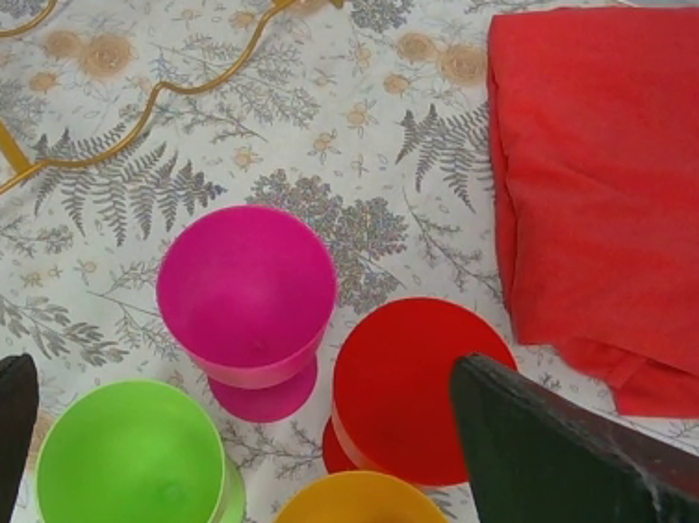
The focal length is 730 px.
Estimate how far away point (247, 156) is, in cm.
55.6
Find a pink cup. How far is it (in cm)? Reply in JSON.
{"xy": [247, 290], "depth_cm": 42.0}
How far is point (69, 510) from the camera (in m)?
0.32
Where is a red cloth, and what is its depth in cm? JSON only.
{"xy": [659, 253], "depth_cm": 46.5}
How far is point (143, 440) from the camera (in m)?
0.36
